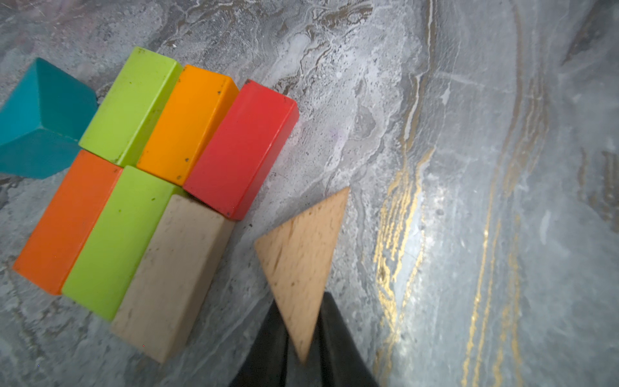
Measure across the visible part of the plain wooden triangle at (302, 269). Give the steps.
Actual size ≈ 2.8 cm
Edges: (259, 258), (328, 276)
Size in pixels = √((328 − 259)² + (276 − 258)²) = 71 px
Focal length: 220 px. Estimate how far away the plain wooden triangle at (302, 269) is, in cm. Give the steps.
Distance from the camera = focal length × actual size / size in pixels = 220 × 2.8 / 71 = 8.7 cm
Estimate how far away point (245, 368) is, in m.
0.058
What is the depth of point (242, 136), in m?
0.101
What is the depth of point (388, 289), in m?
0.095
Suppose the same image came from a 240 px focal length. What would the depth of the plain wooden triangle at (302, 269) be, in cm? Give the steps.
Distance from the camera = focal length × actual size / size in pixels = 240 × 2.8 / 71 = 9.5 cm
